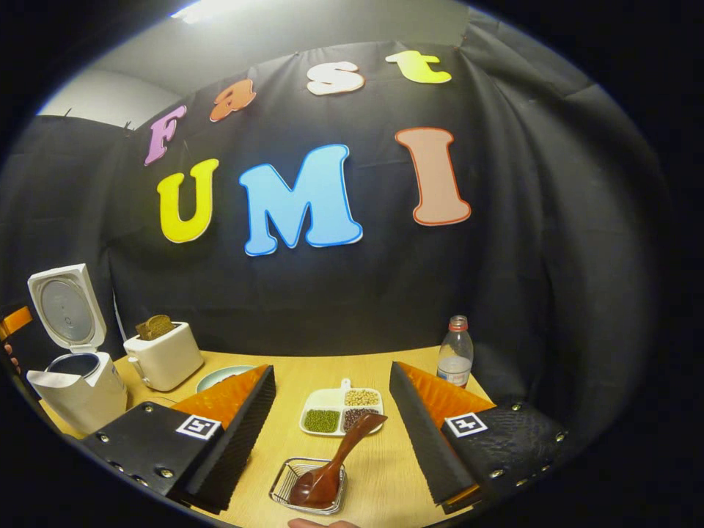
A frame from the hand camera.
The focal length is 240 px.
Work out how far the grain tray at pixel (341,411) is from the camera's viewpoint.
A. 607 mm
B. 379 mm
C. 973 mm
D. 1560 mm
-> B
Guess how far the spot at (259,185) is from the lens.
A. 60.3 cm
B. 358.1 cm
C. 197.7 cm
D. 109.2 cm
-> A
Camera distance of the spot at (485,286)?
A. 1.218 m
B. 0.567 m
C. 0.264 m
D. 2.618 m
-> B
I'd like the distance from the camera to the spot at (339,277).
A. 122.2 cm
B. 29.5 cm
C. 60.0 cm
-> C
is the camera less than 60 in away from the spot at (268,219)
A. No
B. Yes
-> B
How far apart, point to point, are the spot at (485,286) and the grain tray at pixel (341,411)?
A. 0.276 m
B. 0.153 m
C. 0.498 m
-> C
